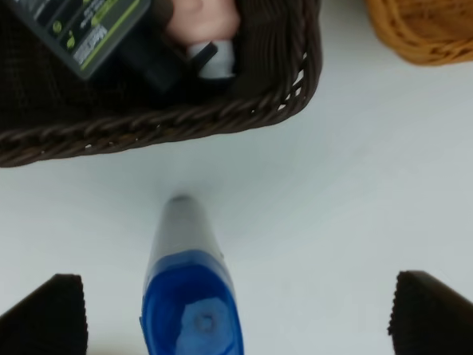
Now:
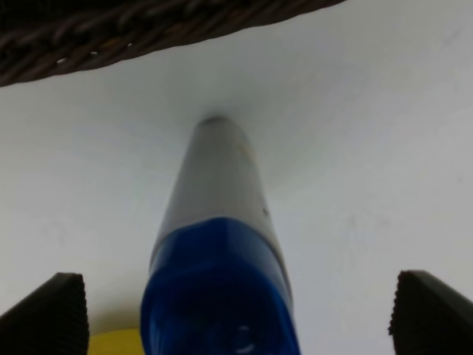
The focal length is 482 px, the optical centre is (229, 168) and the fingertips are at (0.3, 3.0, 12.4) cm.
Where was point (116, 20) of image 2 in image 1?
[129, 123]
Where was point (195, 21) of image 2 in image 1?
[182, 127]
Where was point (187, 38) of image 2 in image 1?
[176, 138]
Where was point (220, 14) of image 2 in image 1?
[198, 125]
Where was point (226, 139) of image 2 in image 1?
[190, 210]
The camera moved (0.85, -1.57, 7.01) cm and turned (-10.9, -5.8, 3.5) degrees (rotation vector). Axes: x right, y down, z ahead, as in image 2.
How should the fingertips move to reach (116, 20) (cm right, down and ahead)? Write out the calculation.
Same point in image 1: (129, 123)
Lens distortion: small
With the camera's turn undone = (129, 123) rotated by (10.9, 5.8, -3.5) degrees = (171, 34)
Parallax in x = 171 - 116 = 55 px
Pixels from centre = 171 - 229 = -58 px
Depth = (focal length × move right - pixels from centre × move ahead) / parallax = (482 × 0.85 - (-58) × 7.01) / 55 = (409.7 - (-406.58)) / 55 = 816.28 / 55 = 14.8 cm
Right of the camera = (x - centre x) × depth / focal length = (116 - 229) × 14.8 / 482 = -3.5 cm
Down from the camera = (y - centre y) × depth / focal length = (20 - 168) × 14.8 / 482 = -4.5 cm
Offset = (right, down, depth) - fingertips = (-3.5, -4.5, 14.8) - (0.3, 3.0, 12.4) = (-3.8, -7.5, 2.4) cm
If I closed now, would that point be between the fingertips? no
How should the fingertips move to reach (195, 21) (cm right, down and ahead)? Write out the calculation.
Same point in image 1: (182, 127)
Lens distortion: small
With the camera's turn undone = (182, 127) rotated by (10.9, 5.8, -3.5) degrees = (225, 34)
Parallax in x = 225 - 195 = 30 px
Pixels from centre = 225 - 229 = -4 px
Depth = (focal length × move right - pixels from centre × move ahead) / parallax = (482 × 0.85 - (-4) × 7.01) / 30 = (409.7 - (-28.04)) / 30 = 437.74 / 30 = 14.6 cm
Right of the camera = (x - centre x) × depth / focal length = (195 - 229) × 14.6 / 482 = -1.0 cm
Down from the camera = (y - centre y) × depth / focal length = (21 - 168) × 14.6 / 482 = -4.5 cm
Offset = (right, down, depth) - fingertips = (-1.0, -4.5, 14.6) - (0.3, 3.0, 12.4) = (-1.3, -7.5, 2.2) cm
If I closed now, would that point be between the fingertips? no
